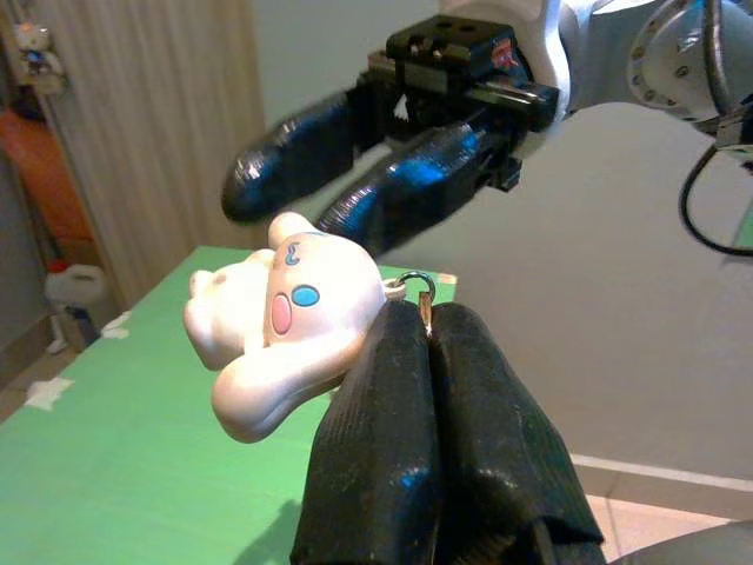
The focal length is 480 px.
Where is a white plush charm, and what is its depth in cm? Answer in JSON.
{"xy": [280, 318], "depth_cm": 10.2}
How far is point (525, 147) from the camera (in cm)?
16.8
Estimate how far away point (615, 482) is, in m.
0.949
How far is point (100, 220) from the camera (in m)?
0.990
